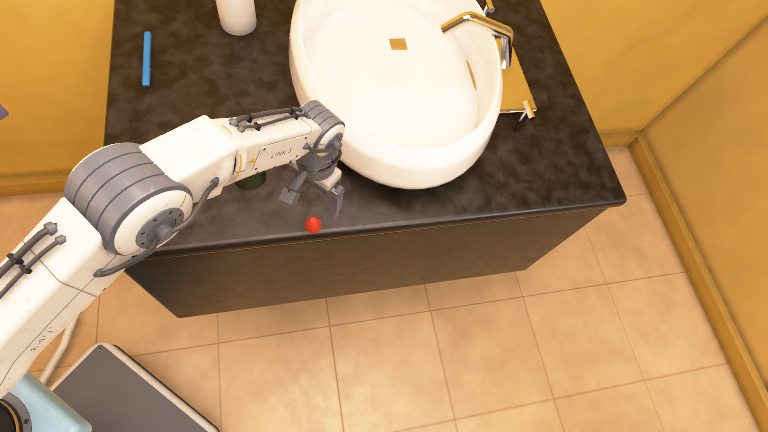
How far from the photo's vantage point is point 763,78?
189.0cm

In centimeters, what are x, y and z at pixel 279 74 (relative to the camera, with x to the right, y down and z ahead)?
(-26.4, -35.8, 115.5)

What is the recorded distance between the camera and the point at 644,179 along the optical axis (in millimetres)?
2510

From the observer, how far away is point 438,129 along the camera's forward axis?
1.138 metres

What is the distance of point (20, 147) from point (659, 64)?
2669 mm

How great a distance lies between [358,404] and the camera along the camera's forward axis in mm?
1821

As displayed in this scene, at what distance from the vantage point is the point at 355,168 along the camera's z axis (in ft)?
3.251

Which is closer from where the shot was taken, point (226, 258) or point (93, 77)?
point (226, 258)

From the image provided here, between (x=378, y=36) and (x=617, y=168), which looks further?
(x=617, y=168)

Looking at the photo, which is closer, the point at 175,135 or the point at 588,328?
the point at 175,135

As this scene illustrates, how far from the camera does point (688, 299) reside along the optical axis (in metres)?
2.244

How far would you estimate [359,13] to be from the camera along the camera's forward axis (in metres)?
1.268

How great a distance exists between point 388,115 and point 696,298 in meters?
2.008

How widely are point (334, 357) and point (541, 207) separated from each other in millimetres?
1147

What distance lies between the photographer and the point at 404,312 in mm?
2007

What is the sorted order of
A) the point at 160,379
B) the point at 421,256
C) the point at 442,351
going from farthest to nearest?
the point at 442,351 > the point at 160,379 > the point at 421,256

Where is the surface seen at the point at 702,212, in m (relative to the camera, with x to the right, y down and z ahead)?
(1.556, -0.017, 2.231)

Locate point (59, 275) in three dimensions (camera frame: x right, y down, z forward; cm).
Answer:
(-29.4, 5.4, 41.3)

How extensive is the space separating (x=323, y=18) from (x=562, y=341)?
1.680m

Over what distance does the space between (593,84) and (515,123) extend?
111.6 centimetres

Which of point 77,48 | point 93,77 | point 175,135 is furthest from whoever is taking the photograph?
point 93,77

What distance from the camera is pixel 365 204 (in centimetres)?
103.5

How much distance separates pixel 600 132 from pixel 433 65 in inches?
64.90
